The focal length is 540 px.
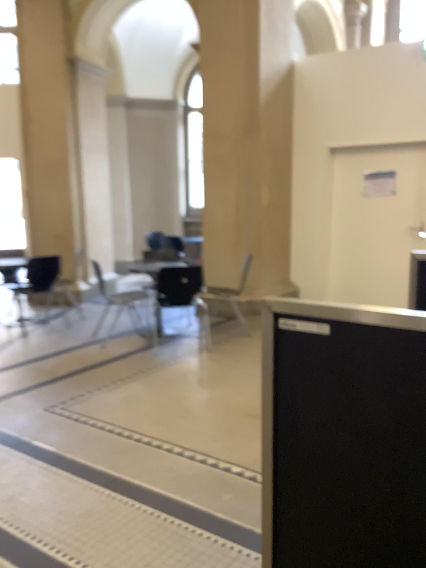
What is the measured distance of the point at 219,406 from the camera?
3657 millimetres

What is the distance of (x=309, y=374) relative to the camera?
3.89ft

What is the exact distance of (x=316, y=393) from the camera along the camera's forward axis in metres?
1.18

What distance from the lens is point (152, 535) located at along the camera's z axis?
88.7 inches

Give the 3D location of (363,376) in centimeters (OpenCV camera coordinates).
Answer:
(31, 19, 111)

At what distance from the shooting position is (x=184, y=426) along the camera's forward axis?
3.35 meters

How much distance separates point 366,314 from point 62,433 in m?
2.63

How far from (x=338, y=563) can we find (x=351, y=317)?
22.5 inches

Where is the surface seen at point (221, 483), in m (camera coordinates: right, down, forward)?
(0.04, 0.99, 2.65)

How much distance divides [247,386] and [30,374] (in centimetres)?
174

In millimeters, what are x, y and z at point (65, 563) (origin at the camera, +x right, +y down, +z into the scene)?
(-579, 1094, 2095)

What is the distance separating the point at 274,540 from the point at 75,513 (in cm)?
142

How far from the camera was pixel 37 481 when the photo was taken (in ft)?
8.92

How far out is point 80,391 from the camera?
157 inches

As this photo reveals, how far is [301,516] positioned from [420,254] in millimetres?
1284

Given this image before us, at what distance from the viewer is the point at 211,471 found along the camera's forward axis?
109 inches

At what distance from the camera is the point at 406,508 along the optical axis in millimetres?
1095
